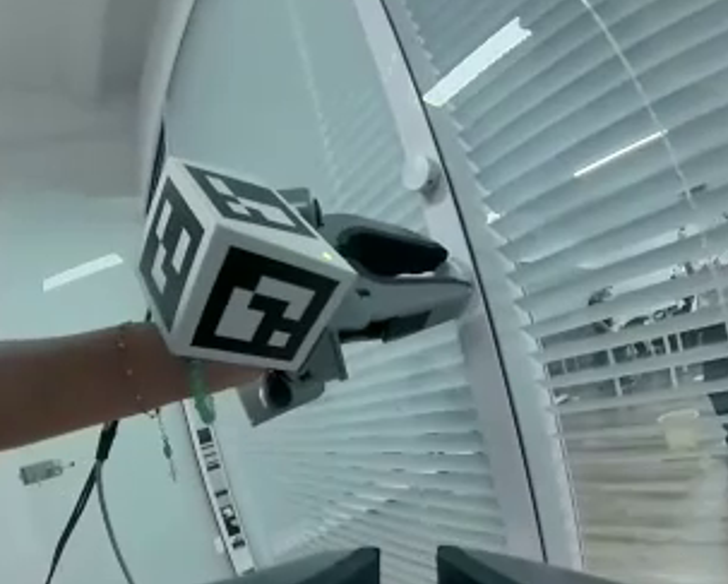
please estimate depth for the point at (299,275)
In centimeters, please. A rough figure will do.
about 17 cm
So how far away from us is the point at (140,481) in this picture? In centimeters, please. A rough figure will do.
about 192 cm
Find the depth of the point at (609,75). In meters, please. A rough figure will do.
about 0.22 m
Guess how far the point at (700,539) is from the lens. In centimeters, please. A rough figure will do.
about 14 cm
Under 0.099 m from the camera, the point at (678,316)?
no
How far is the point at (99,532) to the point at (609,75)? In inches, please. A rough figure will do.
about 109 in
